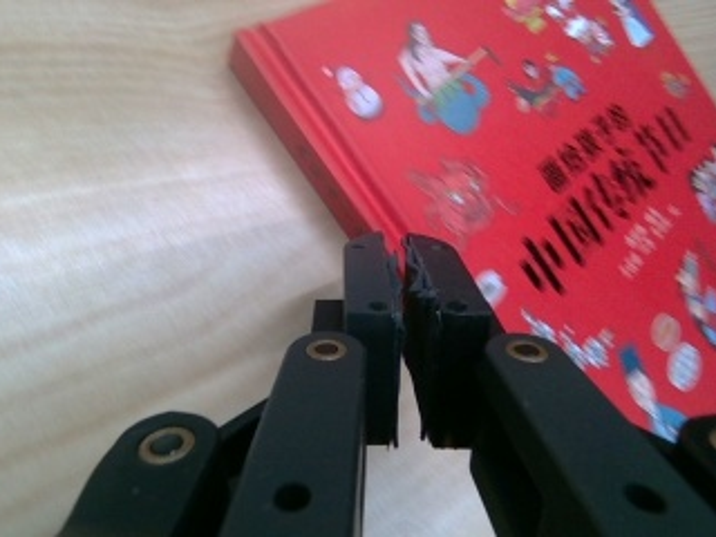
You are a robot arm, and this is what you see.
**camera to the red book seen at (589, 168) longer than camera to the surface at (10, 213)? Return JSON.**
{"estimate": true}

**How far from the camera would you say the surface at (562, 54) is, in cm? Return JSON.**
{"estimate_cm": 15.9}

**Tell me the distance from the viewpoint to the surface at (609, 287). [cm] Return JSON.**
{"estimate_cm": 13.8}

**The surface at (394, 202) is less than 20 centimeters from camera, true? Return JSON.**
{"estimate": true}

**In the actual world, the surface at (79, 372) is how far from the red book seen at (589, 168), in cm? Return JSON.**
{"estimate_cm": 14.6}

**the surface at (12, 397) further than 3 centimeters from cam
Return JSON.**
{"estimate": true}

